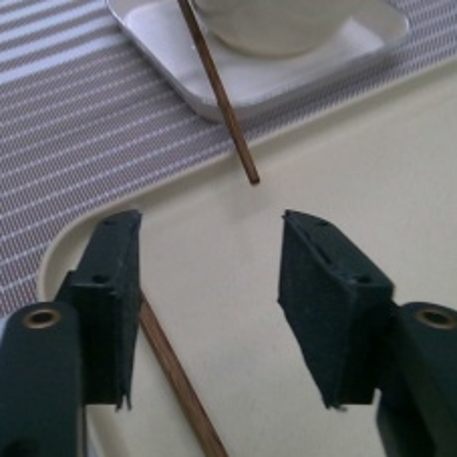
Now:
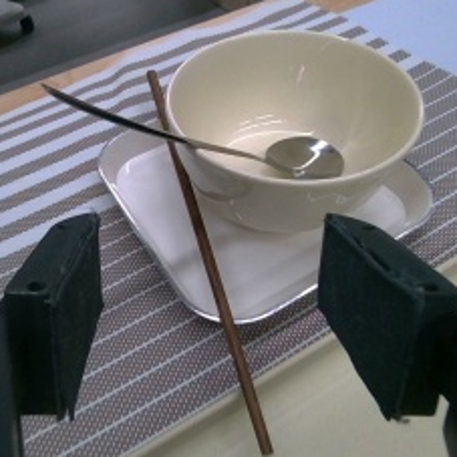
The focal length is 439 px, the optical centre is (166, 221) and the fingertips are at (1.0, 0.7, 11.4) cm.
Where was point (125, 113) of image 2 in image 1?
out of view
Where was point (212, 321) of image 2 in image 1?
[212, 121]
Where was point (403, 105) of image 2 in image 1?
out of view
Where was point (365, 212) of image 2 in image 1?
[348, 44]
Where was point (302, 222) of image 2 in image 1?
[291, 42]
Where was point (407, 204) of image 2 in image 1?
[384, 37]
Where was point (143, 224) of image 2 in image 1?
[152, 50]
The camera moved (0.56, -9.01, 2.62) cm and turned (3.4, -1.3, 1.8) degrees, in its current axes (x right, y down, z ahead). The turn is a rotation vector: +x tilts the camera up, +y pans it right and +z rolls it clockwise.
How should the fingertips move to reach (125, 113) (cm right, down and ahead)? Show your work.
Same point in image 1: out of view, so can't triangulate
Estimated depth ≈ 32.1 cm
Right of the camera = (x - centre x) × depth / focal length = (125 - 166) × 32.1 / 439 = -3.0 cm
Down from the camera = (y - centre y) × depth / focal length = (113 - 221) × 32.1 / 439 = -7.9 cm
From the fingertips = (right, down, depth) - fingertips = (-3.0, -7.9, 32.1) - (1.0, 0.7, 11.4) = (-4.0, -8.6, 20.7) cm
Is that point where the fingertips would close? no
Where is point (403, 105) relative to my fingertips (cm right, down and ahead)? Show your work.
Same point in image 1: out of view, so can't triangulate
Estimated depth ≈ 20.9 cm
Right of the camera = (x - centre x) × depth / focal length = (403 - 166) × 20.9 / 439 = 11.3 cm
Down from the camera = (y - centre y) × depth / focal length = (105 - 221) × 20.9 / 439 = -5.5 cm
From the fingertips = (right, down, depth) - fingertips = (11.3, -5.5, 20.9) - (1.0, 0.7, 11.4) = (10.3, -6.2, 9.5) cm
Is that point where the fingertips would close? no
